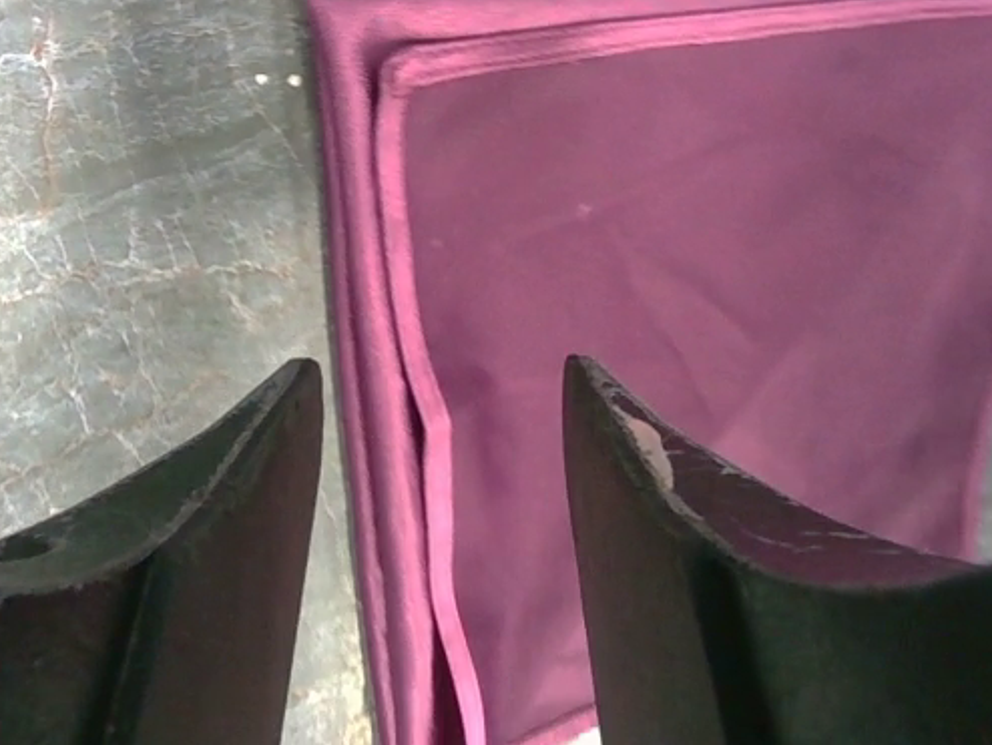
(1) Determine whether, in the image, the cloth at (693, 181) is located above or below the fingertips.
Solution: Above.
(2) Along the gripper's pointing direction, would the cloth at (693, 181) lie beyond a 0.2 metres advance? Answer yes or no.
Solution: No.
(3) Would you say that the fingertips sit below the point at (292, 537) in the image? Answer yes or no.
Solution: No.
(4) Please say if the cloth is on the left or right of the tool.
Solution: right
